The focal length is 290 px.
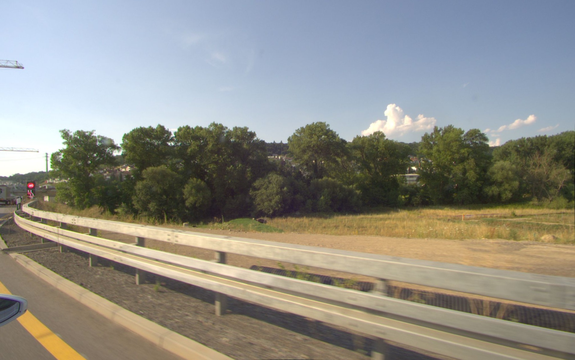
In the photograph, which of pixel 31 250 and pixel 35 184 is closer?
pixel 31 250

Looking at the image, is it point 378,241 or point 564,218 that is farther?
point 564,218

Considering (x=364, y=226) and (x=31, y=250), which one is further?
(x=364, y=226)

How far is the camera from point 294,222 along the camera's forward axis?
75983 millimetres

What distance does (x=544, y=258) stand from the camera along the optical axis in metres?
10.3

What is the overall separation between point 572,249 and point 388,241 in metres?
7.60

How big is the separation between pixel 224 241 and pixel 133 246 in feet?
11.6

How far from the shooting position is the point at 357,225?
6813cm

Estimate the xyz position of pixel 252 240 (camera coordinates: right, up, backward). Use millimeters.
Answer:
(-1594, -2351, -13199)

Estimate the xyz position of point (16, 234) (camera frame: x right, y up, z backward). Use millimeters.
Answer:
(-9011, -1571, -9779)

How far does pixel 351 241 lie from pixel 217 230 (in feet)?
24.8

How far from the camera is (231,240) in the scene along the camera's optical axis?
1305cm

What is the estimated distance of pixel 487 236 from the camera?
15047mm

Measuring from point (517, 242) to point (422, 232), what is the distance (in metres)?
4.25

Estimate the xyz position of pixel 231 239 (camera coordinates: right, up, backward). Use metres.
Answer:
(-2.53, -2.36, -13.29)

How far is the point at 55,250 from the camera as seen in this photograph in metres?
7.30

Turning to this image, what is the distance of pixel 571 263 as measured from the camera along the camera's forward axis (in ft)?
31.5

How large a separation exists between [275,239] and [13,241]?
886 centimetres

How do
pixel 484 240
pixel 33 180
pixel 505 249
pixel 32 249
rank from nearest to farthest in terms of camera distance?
pixel 32 249 < pixel 505 249 < pixel 484 240 < pixel 33 180

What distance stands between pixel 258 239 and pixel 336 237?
382 cm

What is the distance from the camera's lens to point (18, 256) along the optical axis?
6.51 metres

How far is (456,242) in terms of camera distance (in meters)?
13.4

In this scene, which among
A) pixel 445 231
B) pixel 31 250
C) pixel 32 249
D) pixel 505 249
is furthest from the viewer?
pixel 445 231
